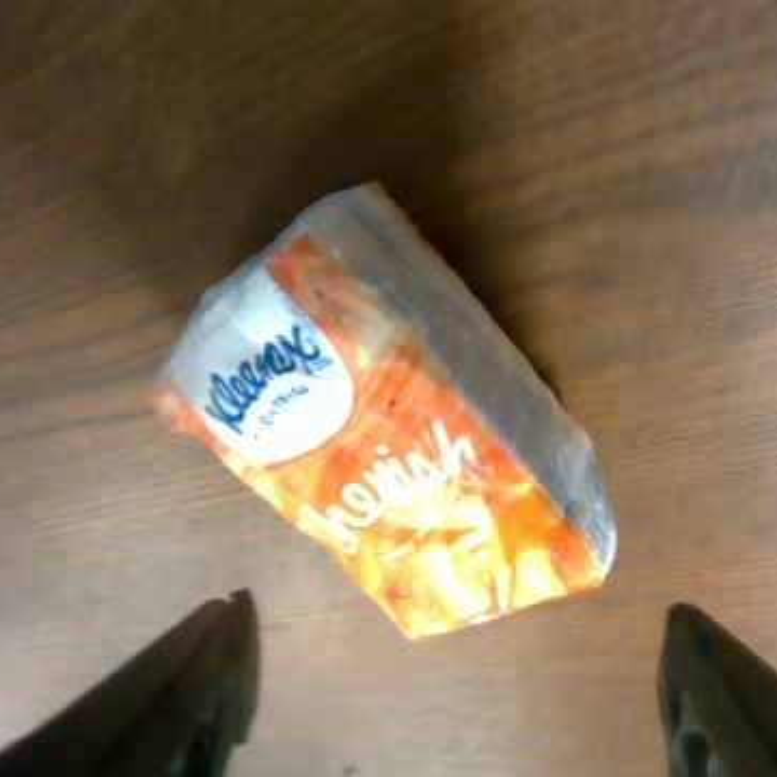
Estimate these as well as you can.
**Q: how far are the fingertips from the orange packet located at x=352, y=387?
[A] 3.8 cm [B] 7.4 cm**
A

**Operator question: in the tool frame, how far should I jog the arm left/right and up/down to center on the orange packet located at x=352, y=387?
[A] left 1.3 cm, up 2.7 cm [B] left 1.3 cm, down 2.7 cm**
A

